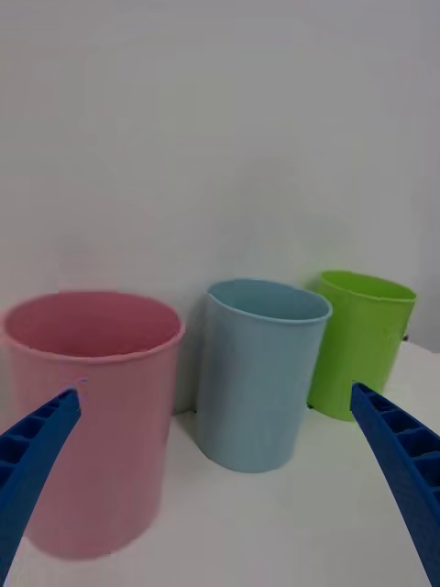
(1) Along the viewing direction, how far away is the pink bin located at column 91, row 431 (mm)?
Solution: 298 mm.
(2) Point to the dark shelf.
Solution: No dark shelf in view.
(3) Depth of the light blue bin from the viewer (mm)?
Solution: 429 mm.
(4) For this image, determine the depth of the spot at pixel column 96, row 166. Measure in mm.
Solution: 386 mm.
